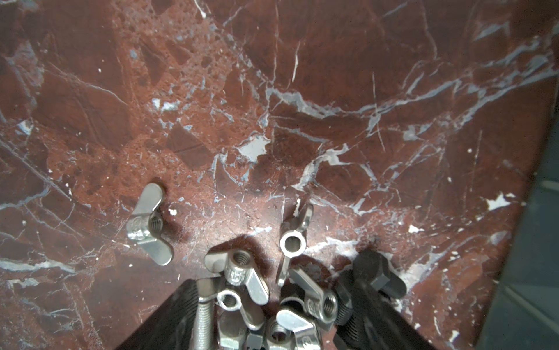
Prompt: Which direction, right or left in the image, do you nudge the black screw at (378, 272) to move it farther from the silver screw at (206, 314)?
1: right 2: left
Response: 1: right

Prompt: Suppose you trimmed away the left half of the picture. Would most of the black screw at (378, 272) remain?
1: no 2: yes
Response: 2: yes

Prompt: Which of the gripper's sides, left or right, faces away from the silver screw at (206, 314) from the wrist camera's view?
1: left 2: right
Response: 2: right

